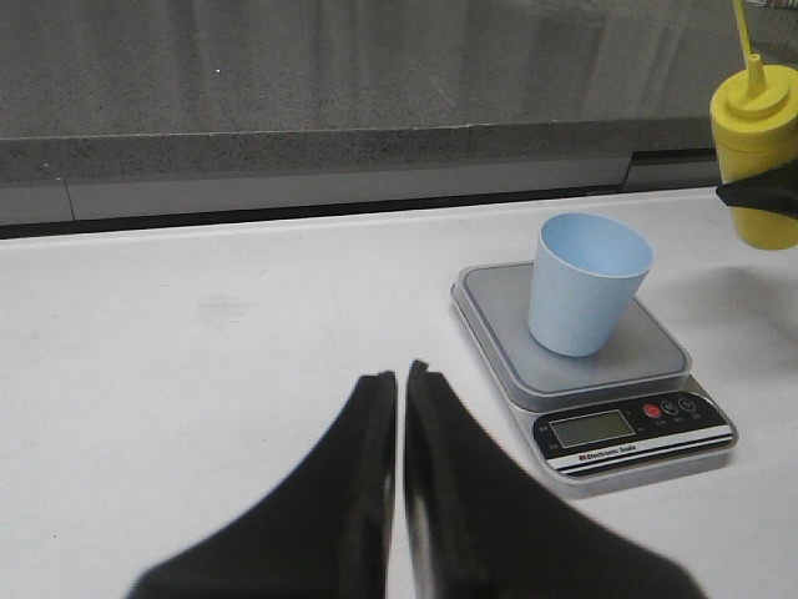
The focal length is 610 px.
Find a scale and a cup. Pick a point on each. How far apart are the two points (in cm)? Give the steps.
Scale: pixel (614, 412), depth ≈ 42.0 cm
Cup: pixel (594, 261), depth ≈ 44.7 cm
Difference across the image ≈ 10.4 cm
Depth difference = 44.7 - 42.0 = 2.7 cm
Straight-line distance = √(difference across the image² + depth difference²) = √(10.4² + 2.7²) = 10.7 cm
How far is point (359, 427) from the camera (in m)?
0.097
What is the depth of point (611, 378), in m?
0.425
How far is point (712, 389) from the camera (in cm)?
47.6
